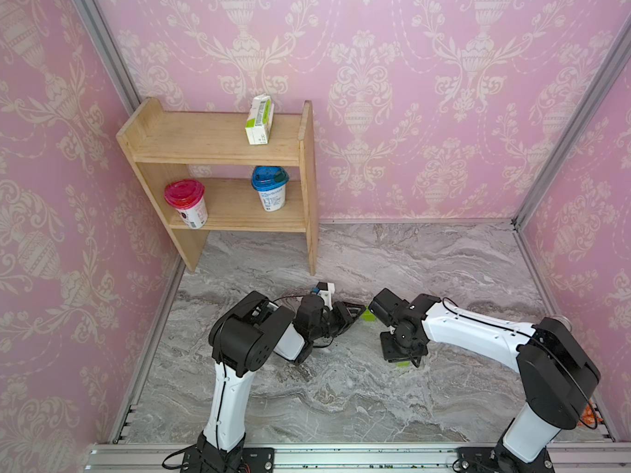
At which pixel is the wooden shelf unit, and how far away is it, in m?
(200, 172), 1.106 m
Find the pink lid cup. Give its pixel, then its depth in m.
(187, 195), 0.842 m
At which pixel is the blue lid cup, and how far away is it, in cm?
(269, 181), 88.9 cm
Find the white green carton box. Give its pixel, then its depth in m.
(257, 124), 0.763 m
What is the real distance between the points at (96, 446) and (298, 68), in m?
1.017
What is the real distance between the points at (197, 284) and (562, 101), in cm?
116.0
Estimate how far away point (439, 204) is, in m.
1.202
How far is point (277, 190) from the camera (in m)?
0.897
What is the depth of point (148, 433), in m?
0.806
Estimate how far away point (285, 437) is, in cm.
79.7
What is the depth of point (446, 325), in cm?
58.4
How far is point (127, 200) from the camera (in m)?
0.908
